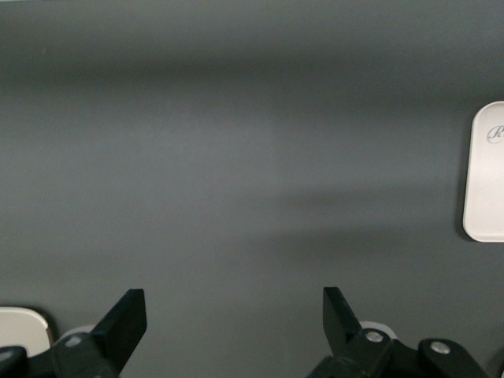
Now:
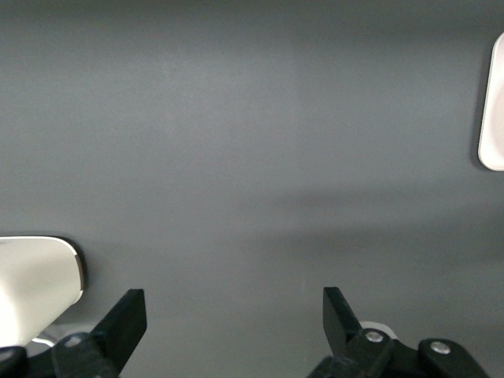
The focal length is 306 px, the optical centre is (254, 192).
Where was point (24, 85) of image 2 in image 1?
[0, 155]
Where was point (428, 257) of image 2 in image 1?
[415, 328]
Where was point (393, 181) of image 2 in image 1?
[377, 252]
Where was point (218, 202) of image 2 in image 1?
[197, 273]
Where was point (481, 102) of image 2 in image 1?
[463, 174]
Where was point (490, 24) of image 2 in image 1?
[467, 100]
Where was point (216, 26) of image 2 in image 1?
[194, 99]
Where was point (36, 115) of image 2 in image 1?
[11, 185]
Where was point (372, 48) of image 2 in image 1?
[351, 121]
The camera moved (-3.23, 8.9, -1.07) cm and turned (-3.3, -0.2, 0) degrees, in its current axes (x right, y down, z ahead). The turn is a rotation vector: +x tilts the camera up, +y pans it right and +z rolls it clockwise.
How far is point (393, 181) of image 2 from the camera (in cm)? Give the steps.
In image 1: (377, 252)
Lens distortion: small
Without the rotation = (377, 252) rotated by (3.3, 0.2, 0) degrees = (377, 234)
Disparity in y = 234 − 181 = 53 px
Pixels from centre = 234 − 192 = 42 px
Depth = (focal length × move down − pixels from centre × move ahead) / disparity = (306 × 8.9 − 42 × (-1.07)) / 53 = (2723.4 − (-44.94)) / 53 = 2768.34 / 53 = 52.2 cm
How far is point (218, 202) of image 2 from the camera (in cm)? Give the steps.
In image 1: (197, 273)
Lens distortion: small
Without the rotation = (197, 273) rotated by (3.3, 0.2, 0) degrees = (199, 254)
Disparity in y = 254 − 202 = 52 px
Pixels from centre = 254 − 192 = 62 px
Depth = (focal length × move down − pixels from centre × move ahead) / disparity = (306 × 8.9 − 62 × (-1.07)) / 52 = (2723.4 − (-66.34)) / 52 = 2789.74 / 52 = 53.6 cm
